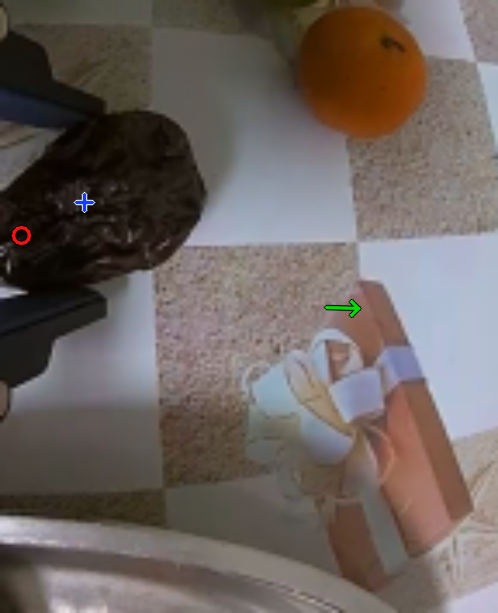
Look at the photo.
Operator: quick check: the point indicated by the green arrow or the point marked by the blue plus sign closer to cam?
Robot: point marked by the blue plus sign
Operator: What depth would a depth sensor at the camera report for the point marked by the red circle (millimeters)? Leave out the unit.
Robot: 99
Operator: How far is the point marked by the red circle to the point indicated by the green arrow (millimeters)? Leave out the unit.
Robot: 96
